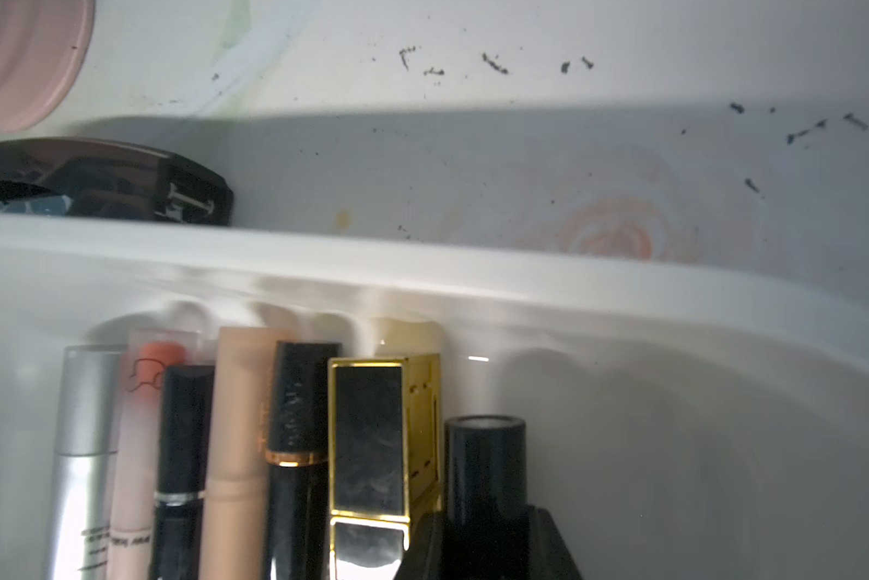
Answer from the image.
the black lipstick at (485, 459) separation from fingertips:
1.1 in
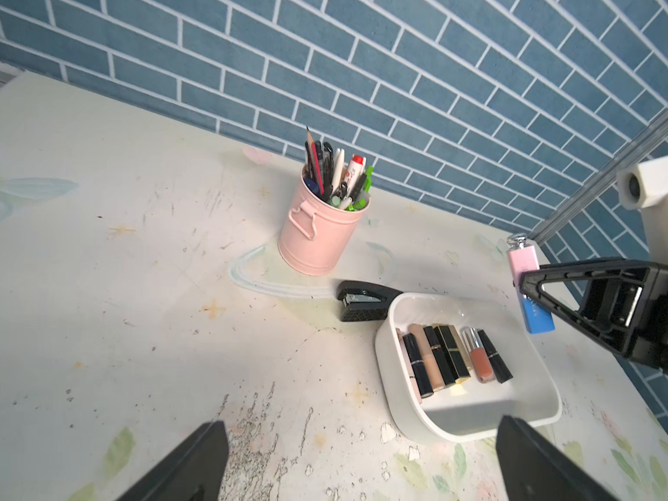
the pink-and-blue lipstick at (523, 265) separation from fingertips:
7.9 in
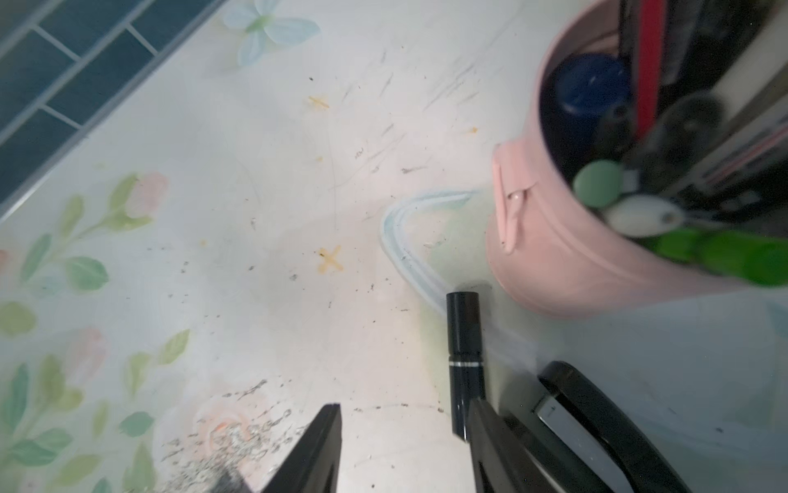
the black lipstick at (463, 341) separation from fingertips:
3.1 in
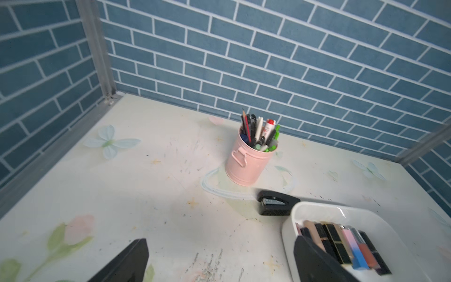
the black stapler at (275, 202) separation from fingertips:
11.7 in
